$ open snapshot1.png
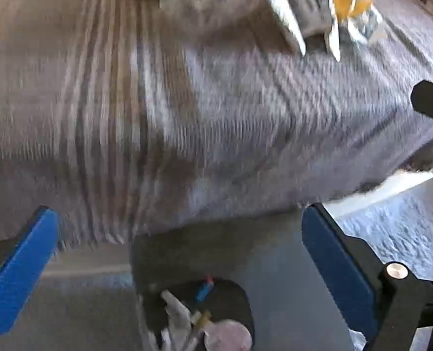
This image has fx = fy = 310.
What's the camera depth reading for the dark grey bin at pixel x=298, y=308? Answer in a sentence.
I'd estimate 47.0 centimeters.

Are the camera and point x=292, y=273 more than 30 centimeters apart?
yes

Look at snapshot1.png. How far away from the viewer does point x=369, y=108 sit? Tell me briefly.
Looks like 20.0 centimeters.

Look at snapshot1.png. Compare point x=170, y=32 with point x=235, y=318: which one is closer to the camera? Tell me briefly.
Point x=170, y=32.

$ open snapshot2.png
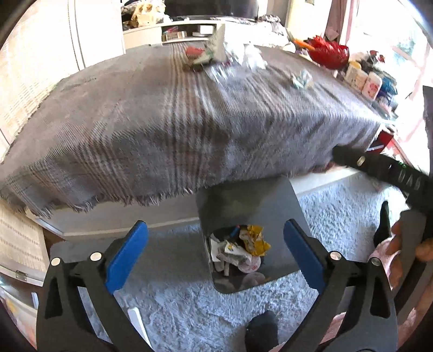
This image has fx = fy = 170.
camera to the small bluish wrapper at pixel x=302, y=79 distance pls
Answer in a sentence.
I'd say 24.6 centimeters.

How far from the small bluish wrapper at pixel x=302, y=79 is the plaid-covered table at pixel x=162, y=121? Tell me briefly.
26.3 centimeters or so.

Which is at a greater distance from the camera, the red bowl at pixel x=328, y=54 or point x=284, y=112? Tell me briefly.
Looks like the red bowl at pixel x=328, y=54.

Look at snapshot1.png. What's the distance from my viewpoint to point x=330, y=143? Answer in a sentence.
The depth is 21.2 centimeters.

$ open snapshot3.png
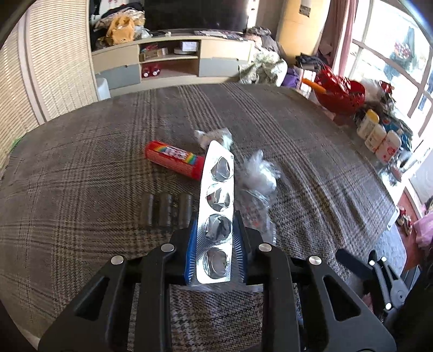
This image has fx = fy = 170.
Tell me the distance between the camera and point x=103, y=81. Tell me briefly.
Close to 82.5 centimeters.

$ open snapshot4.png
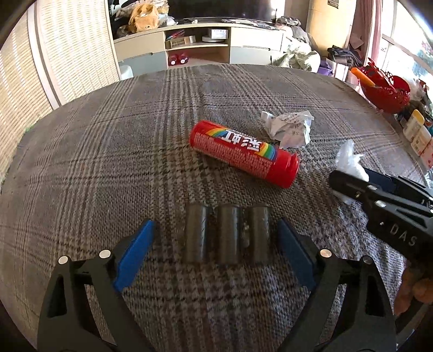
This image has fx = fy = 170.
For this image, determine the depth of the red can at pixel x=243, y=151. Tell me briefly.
12.3 centimeters.

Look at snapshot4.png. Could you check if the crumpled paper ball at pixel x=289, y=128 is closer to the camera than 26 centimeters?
yes

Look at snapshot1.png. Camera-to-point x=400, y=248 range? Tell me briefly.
59.0 centimeters.

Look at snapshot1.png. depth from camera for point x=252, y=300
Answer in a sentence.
It's roughly 46.4 centimeters from the lens.

